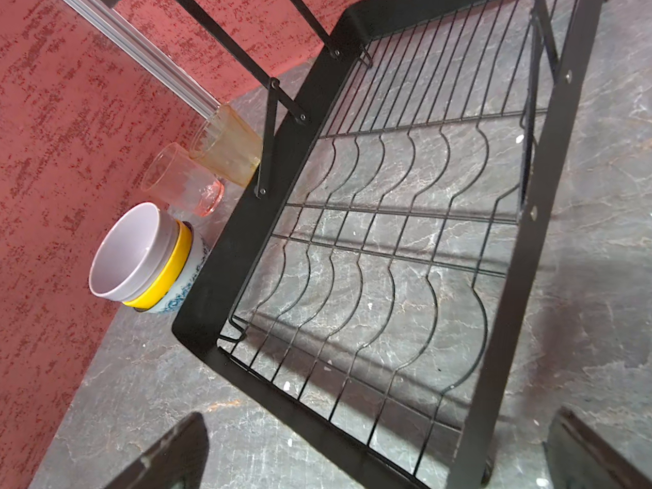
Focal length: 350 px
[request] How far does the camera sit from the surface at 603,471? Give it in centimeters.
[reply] 6.5 cm.
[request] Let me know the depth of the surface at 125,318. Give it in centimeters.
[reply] 62.0 cm.
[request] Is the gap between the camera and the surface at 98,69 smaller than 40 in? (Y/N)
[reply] Y.
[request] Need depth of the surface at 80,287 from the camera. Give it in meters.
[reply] 0.675 m.
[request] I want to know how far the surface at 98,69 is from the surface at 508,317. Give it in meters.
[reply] 0.824 m.
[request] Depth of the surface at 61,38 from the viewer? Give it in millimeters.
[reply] 676 mm.
